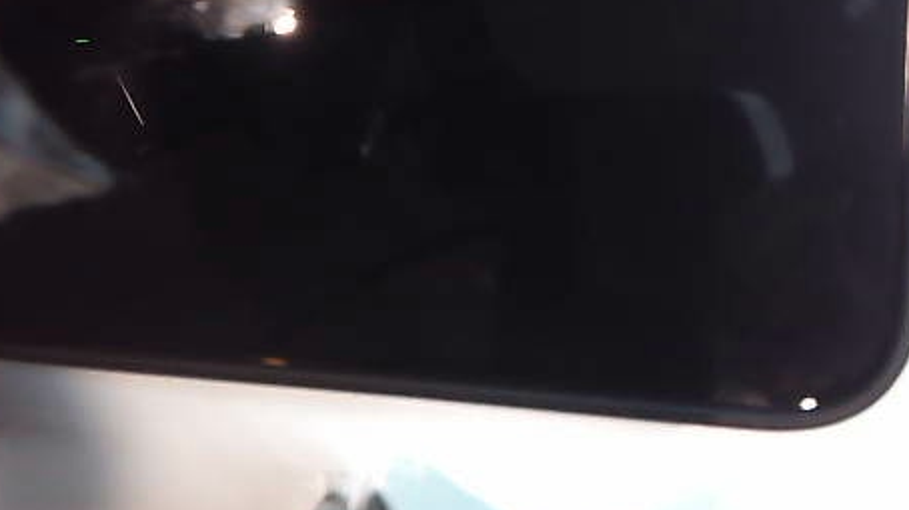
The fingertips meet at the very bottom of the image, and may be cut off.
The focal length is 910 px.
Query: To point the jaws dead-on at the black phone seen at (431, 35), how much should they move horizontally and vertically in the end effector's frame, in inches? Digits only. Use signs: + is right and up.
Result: (0.3, 1.5)
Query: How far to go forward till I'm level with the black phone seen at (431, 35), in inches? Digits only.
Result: 1.4
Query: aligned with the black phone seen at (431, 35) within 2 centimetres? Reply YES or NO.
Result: NO
